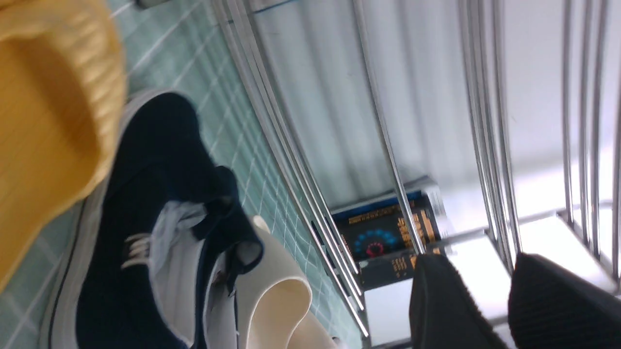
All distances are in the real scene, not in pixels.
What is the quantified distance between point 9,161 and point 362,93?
0.696 meters

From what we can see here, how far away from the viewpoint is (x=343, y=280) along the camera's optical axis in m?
1.093

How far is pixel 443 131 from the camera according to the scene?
3.102ft

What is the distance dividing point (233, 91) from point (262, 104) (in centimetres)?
8.8

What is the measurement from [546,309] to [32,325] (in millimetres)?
296

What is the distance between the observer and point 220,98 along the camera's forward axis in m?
0.716

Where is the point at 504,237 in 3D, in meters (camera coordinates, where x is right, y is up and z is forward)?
(0.446, -0.135, 1.027)

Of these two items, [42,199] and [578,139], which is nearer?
[42,199]

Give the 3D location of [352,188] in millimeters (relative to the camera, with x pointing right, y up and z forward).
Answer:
(92, -20, 1032)

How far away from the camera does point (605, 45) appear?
757mm

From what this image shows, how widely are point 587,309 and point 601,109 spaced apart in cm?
90.2

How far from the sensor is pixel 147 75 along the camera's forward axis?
51.6 centimetres

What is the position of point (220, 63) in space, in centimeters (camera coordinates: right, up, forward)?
(-16.3, 20.4, 77.0)

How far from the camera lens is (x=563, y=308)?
97mm

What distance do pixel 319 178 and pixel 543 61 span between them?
0.501 m

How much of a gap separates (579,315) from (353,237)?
1022mm

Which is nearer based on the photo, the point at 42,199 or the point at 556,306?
the point at 556,306

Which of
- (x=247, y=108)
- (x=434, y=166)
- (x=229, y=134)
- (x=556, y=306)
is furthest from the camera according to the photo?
(x=434, y=166)

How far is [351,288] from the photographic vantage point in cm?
110.7

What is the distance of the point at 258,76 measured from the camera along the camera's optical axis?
83.0cm

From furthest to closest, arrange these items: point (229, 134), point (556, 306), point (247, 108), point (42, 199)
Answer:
point (247, 108) → point (229, 134) → point (42, 199) → point (556, 306)

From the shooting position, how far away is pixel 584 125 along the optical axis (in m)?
0.883
